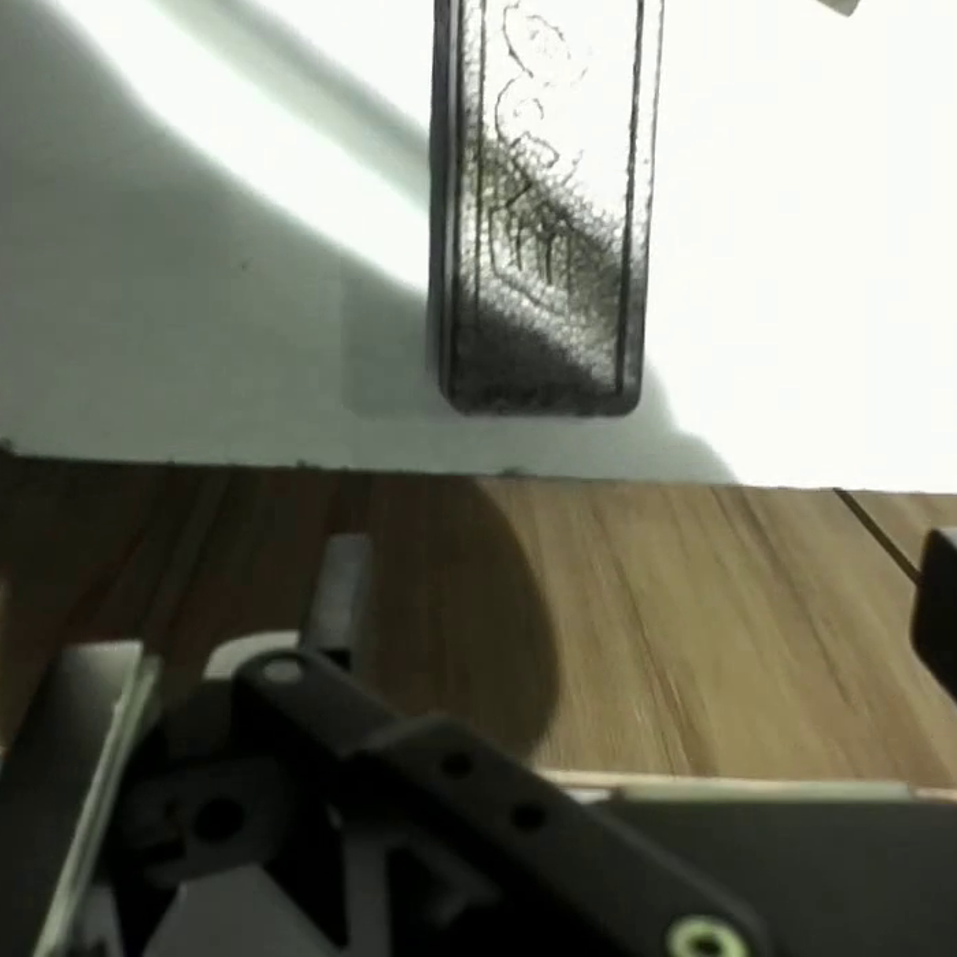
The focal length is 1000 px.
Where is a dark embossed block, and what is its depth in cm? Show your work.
Position in the image: (542, 205)
Endpoints: (430, 189), (652, 196)
Span in pixels = √((652 - 430)² + (196 - 189)²) = 222 px
Actual span ≈ 5.8 cm
Distance from the camera = focal length × actual span / span in pixels = 1000 × 5.8 / 222 = 26.1 cm
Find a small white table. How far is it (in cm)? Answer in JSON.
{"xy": [172, 328], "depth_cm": 27.8}
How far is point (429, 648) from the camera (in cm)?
49.4
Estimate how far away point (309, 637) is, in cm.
12.4
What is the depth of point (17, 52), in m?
0.264
